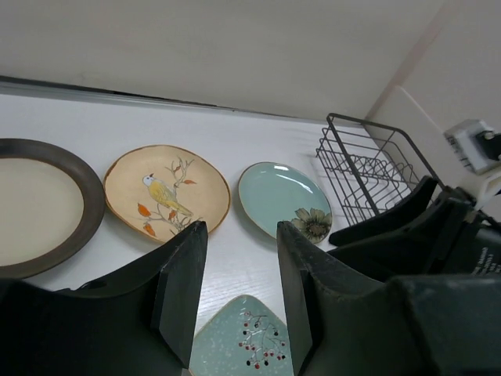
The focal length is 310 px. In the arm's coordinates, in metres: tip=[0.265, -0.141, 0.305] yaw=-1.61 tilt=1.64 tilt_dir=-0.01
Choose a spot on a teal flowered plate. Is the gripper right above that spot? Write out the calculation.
Teal flowered plate: pixel (244, 341)
Spot straight below the gripper: (156, 369)
Error right in the picture ≈ 0.106 m
Error up in the picture ≈ 0.043 m
Picture right, in the arm's axes = (cos(yaw), sin(yaw)) = (cos(-1.61), sin(-1.61)) = (-0.039, -0.999)
Picture up, in the arm's axes = (-sin(yaw), cos(yaw)) = (0.999, -0.039)
Move = error right * picture right + error up * picture up = 0.106 * (-0.039, -0.999) + 0.043 * (0.999, -0.039) = (0.039, -0.108) m
New position = tip + move = (0.265, -0.141) + (0.039, -0.108) = (0.304, -0.249) m
Distance to move = sqrt(0.039^2 + (-0.108)^2) = 0.115 m
Lined up (within 0.02 m)? 0.115 >= 0.02, so no
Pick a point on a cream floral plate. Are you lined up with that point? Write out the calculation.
Cream floral plate: pixel (160, 188)
Spot straight below the gripper: (156, 369)
Error right in the picture ≈ -0.048 m
Error up in the picture ≈ 0.259 m
Picture right, in the arm's axes = (cos(yaw), sin(yaw)) = (cos(-1.61), sin(-1.61)) = (-0.039, -0.999)
Picture up, in the arm's axes = (-sin(yaw), cos(yaw)) = (0.999, -0.039)
Move = error right * picture right + error up * picture up = -0.048 * (-0.039, -0.999) + 0.259 * (0.999, -0.039) = (0.261, 0.038) m
New position = tip + move = (0.265, -0.141) + (0.261, 0.038) = (0.526, -0.103) m
Distance to move = sqrt(0.261^2 + 0.038^2) = 0.264 m
Lined up (within 0.02 m)? 0.264 >= 0.02, so no
